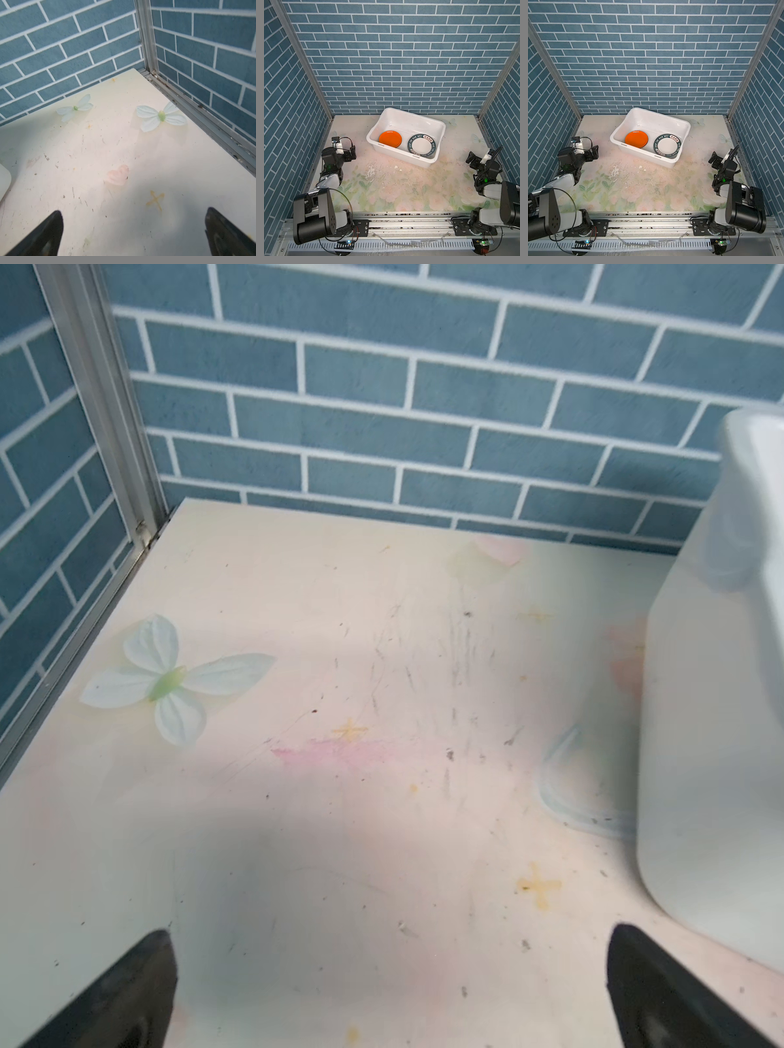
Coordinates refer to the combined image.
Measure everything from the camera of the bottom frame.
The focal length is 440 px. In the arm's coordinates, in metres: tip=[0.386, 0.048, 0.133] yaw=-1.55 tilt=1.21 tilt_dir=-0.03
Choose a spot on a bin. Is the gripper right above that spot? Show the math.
Bin: pixel (729, 772)
Where the gripper would land: (351, 1034)
Gap right in the image ≈ 0.133 m
Gap up in the image ≈ 0.062 m
Image right, in the arm's axes = (cos(yaw), sin(yaw)) = (cos(-1.55), sin(-1.55)) = (0.021, -1.000)
Image up, in the arm's axes = (-sin(yaw), cos(yaw)) = (1.000, 0.021)
Move = gap right · image right + gap up · image up = 0.133 · (0.021, -1.000) + 0.062 · (1.000, 0.021) = (0.065, -0.132) m
New position = tip + move = (0.386, 0.048) + (0.065, -0.132) = (0.451, -0.084) m
Length of the move = √(0.065² + (-0.132)²) = 0.147 m
Lined up (within 0.02 m)? 0.147 ≥ 0.02, so no
